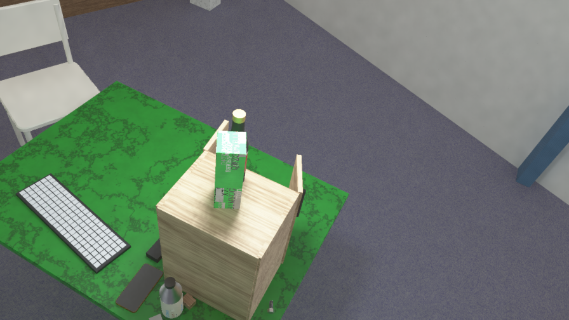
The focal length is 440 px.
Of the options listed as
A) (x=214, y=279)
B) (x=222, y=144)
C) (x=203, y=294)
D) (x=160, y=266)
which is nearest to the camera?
(x=222, y=144)

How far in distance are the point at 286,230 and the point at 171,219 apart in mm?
325

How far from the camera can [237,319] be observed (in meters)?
1.31

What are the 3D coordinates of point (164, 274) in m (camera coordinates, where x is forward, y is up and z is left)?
(1.330, -0.348, 0.364)

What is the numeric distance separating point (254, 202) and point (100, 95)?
1.11 m

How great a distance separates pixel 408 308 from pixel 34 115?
6.987 ft

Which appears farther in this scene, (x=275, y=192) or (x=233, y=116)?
(x=275, y=192)

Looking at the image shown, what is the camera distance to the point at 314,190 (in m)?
1.70

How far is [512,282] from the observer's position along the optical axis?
8.094ft

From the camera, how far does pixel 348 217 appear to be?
2.61 metres

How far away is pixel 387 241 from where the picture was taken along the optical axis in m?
2.53

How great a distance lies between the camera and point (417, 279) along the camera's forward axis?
239.0 centimetres

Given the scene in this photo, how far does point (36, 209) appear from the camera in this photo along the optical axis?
57.13 inches

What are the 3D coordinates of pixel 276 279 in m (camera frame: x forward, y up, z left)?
(1.422, -0.389, 0.026)

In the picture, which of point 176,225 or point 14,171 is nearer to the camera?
point 176,225

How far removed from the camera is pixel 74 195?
1.51m

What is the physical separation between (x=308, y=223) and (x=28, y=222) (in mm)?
941
